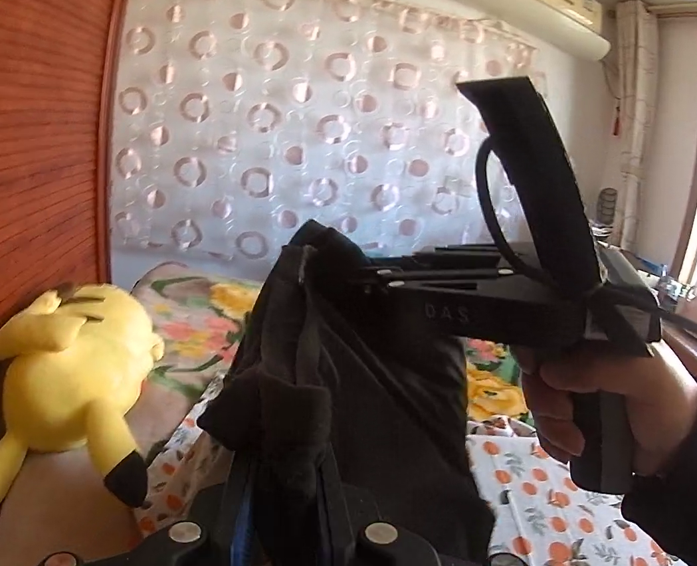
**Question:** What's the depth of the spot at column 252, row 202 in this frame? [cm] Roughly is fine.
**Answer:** 190 cm

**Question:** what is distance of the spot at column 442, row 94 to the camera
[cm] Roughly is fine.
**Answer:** 188 cm

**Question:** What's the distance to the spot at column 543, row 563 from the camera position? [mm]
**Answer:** 262 mm

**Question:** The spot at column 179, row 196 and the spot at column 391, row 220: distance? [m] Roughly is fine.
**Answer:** 1.05 m

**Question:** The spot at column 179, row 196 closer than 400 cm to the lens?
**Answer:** yes

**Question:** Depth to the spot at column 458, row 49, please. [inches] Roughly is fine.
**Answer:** 71 in

